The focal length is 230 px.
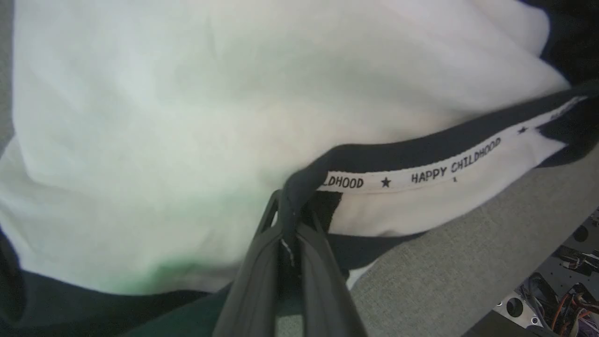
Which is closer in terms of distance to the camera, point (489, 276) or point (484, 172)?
point (484, 172)

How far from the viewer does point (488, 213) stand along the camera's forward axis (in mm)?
126

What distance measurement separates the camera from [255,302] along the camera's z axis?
2.17 inches

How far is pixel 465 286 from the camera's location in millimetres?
133

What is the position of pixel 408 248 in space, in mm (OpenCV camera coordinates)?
(59, 44, 121)

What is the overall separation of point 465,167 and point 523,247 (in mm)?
79

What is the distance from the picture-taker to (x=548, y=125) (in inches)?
4.31

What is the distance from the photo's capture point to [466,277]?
0.132 m

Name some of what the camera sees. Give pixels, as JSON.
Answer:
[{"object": "black neck band", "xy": [430, 147]}]

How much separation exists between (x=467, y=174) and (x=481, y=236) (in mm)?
42

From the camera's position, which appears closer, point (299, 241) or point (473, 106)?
point (299, 241)

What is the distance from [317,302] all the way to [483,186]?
110 millimetres

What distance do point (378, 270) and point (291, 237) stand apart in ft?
0.227

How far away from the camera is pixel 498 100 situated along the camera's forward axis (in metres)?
0.117

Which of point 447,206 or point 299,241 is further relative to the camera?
point 447,206

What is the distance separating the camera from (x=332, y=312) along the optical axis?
5.2cm

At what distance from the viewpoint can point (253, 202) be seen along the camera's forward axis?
113mm

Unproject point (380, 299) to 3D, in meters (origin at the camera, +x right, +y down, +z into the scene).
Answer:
(0.044, 0.073, 0.123)
